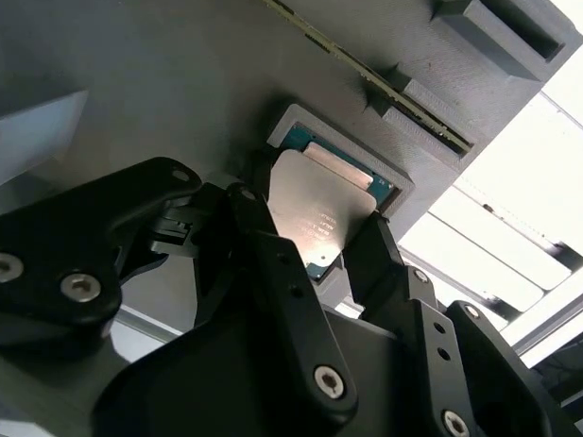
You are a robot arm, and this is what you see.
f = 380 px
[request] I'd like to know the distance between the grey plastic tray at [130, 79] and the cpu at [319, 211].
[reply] 8.6 centimetres
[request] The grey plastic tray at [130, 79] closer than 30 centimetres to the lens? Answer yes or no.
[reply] yes
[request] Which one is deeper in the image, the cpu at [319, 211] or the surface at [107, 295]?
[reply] the cpu at [319, 211]
